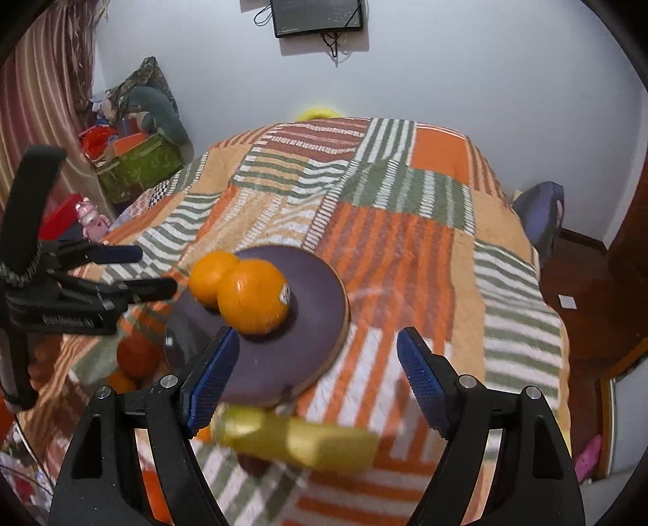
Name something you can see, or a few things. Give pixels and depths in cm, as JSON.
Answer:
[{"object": "yellow fruit", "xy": [299, 441], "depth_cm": 13.3}]

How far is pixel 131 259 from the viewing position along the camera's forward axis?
7.76 inches

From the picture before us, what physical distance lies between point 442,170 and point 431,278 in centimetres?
23.4

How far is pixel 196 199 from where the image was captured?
44.3 centimetres

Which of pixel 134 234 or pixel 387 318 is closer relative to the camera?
pixel 387 318

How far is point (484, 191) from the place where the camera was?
356 mm

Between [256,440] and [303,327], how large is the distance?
0.382 feet

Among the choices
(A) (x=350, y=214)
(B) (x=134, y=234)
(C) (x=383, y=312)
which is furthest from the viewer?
(B) (x=134, y=234)

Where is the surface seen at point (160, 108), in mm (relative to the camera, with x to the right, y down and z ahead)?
(-929, -953, 1044)

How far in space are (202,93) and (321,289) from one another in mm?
1479

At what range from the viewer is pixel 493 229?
30.5 cm

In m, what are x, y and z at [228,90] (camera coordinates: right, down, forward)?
(-0.484, -0.971, 1.046)

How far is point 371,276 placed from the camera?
0.868ft

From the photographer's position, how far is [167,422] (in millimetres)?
49

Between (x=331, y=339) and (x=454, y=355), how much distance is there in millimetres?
111

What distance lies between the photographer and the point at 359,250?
305 millimetres

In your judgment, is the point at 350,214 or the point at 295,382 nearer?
the point at 295,382

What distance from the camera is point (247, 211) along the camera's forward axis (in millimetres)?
384
